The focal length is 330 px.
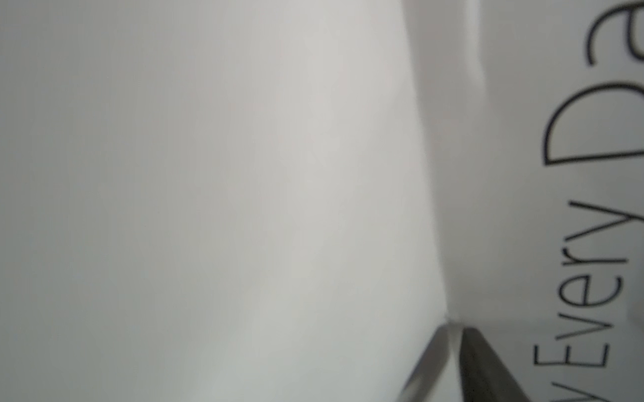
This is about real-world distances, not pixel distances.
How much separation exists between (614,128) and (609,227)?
0.078 feet

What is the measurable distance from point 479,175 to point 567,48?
3.1 cm

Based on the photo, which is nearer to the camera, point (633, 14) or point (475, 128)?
point (633, 14)

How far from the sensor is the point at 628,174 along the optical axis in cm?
6.3

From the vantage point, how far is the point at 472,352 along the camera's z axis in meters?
0.081

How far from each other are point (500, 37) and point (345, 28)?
0.029 meters

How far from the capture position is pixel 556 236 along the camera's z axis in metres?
0.075

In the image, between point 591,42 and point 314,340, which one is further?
point 314,340

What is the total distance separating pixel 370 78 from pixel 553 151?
0.144 feet

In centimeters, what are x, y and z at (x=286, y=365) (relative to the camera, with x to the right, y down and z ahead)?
(-0.7, 3.2, 7.8)

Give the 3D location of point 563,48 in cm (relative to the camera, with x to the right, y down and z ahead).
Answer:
(4.3, -2.6, 5.2)

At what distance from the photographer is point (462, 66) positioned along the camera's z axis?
61 mm

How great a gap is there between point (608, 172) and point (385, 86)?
53 mm

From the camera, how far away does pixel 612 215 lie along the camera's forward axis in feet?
0.221

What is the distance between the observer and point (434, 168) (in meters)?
0.078

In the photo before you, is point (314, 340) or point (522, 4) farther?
point (314, 340)

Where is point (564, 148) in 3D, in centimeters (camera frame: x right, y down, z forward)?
(5.3, -1.1, 6.5)

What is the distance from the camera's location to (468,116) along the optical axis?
0.067m

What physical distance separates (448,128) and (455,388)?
0.320 feet

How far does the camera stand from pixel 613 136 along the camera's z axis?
2.32 inches

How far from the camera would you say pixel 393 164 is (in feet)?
0.234
